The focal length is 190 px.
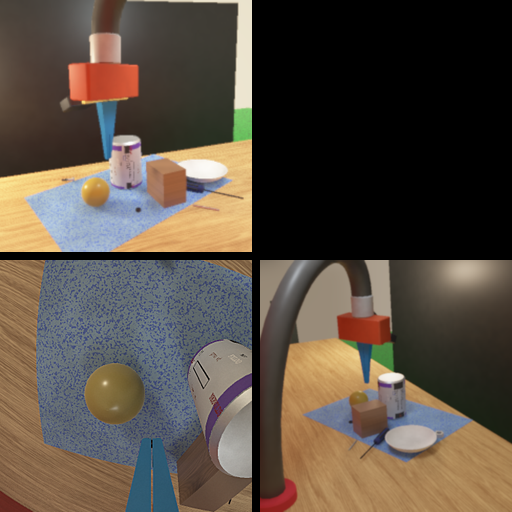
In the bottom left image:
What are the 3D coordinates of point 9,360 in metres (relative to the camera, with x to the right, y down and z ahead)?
(-0.155, -0.033, 0.220)

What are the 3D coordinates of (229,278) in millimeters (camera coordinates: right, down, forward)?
(93, -103, 142)

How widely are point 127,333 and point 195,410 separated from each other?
11.1 centimetres

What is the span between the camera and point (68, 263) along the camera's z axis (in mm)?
162

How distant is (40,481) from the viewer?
32.1cm

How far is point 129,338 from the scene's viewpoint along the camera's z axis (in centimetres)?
18.4

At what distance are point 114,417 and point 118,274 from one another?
5.14 inches

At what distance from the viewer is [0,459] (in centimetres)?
32.1

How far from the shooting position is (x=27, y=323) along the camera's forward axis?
0.643 ft

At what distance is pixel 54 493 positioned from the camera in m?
0.330

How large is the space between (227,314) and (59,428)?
24.5 cm

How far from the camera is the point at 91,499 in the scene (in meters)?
0.315

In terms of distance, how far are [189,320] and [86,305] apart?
4.00 inches

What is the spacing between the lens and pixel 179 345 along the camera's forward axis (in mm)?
178

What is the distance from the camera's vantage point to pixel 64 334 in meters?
0.194

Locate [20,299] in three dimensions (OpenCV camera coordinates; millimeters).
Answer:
(-125, -98, 185)
